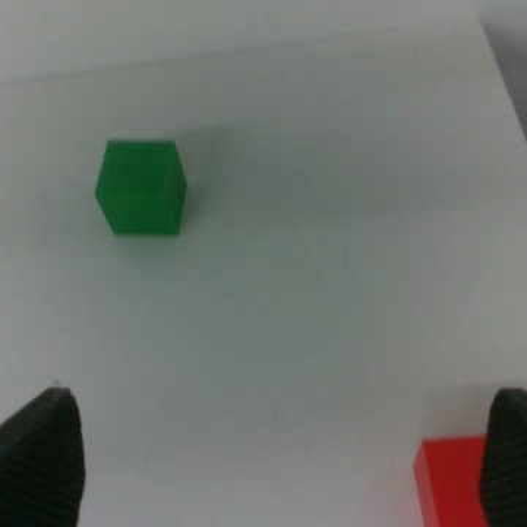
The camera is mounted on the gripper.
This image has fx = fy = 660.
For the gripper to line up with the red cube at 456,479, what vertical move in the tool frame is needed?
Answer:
14.7 centimeters down
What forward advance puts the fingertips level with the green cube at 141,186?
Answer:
35.4 centimeters
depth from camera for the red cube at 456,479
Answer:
33.4 centimeters
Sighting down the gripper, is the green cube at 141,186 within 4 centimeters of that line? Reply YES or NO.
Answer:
NO
